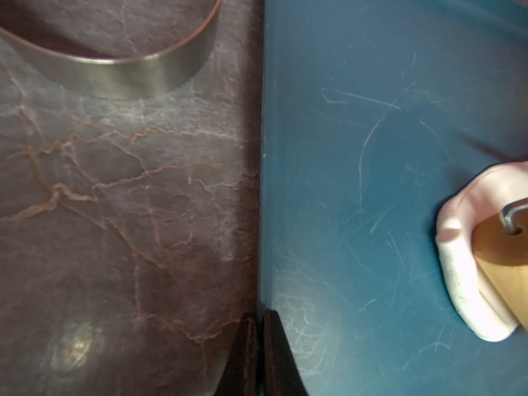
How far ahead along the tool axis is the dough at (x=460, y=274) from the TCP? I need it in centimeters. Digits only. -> 2.7
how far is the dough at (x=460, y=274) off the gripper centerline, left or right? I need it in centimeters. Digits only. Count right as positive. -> 10.8
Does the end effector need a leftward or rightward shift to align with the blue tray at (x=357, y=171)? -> right
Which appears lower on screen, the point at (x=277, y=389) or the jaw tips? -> the point at (x=277, y=389)
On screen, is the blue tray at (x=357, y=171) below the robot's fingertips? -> no
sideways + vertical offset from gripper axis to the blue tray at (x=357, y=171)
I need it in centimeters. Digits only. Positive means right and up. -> (4.9, 4.8)
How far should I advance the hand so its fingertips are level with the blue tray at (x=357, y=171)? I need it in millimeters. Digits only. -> 44
